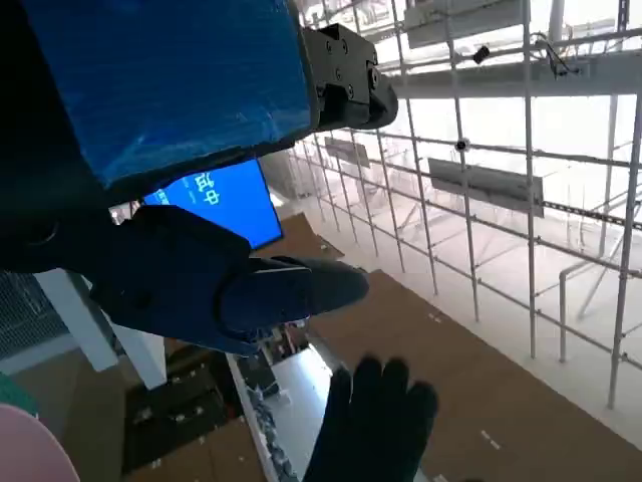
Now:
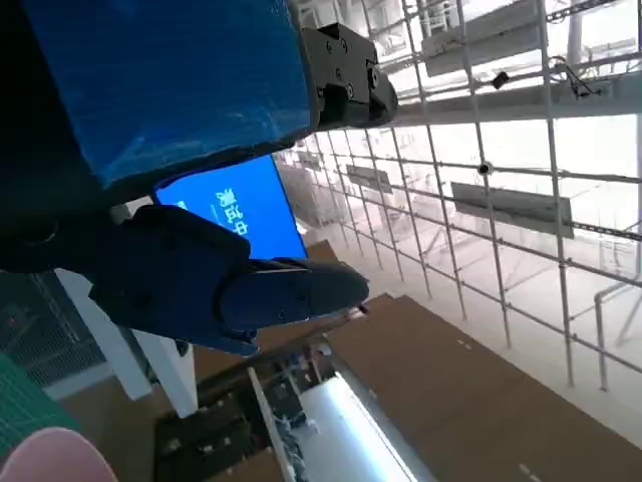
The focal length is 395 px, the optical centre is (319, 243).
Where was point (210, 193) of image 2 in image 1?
hidden
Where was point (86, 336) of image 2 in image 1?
[48, 307]
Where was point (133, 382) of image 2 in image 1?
[99, 354]
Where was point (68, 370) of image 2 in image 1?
[29, 341]
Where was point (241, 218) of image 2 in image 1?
[212, 187]
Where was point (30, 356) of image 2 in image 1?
out of view
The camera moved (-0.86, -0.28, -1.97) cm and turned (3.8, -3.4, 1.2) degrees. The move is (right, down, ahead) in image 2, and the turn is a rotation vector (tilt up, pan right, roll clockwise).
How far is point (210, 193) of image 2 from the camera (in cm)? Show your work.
Match in image 1: hidden, so can't triangulate
Depth by eye ~ 111.8 cm
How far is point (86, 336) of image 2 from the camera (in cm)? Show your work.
Match in image 1: (48, 307)
Lens distortion: small
Corrected for the turn = (48, 307) rotated by (-3.8, 3.4, -1.2) degrees = (80, 337)
Parallax in x = 80 - 86 = -6 px, too small to triangulate
Depth by eye ~ 120.3 cm
